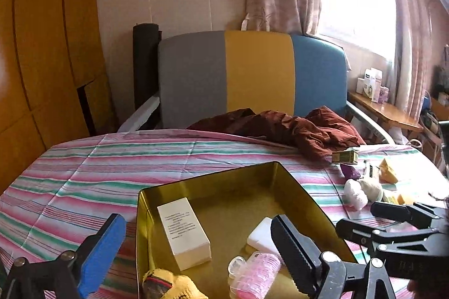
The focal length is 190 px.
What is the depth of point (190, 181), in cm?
35.2
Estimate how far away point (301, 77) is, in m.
0.870
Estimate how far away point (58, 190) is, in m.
0.423
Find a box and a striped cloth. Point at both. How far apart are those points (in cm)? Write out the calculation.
Box: pixel (189, 242), depth ≈ 23.9 cm
Striped cloth: pixel (61, 199), depth ≈ 39.3 cm
Difference across the image ≈ 33.3 cm
Depth difference = 39.3 − 23.9 = 15.4 cm
Distance = √(difference across the image² + depth difference²) = √(33.3² + 15.4²) = 36.7 cm
